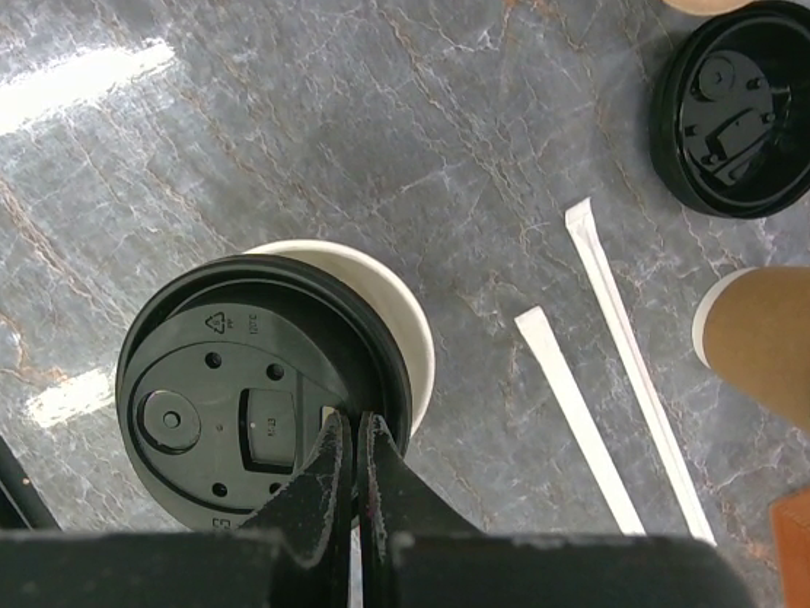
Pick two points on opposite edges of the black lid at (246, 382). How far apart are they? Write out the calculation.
Physical span ≈ 8.1 cm
Opposite edges: (122, 438), (382, 323)
Span in pixels = sqrt((382 - 122)^2 + (438 - 323)^2) = 284 px
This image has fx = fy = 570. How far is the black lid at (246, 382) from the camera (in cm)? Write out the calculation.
Distance = focal length * physical span / span in pixels = 570 * 8.1 / 284 = 16.3 cm
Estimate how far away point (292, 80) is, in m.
0.249
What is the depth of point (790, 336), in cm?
23.9
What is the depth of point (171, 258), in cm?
26.3
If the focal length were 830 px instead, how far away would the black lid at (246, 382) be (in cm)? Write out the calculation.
Distance = focal length * physical span / span in pixels = 830 * 8.1 / 284 = 23.7 cm
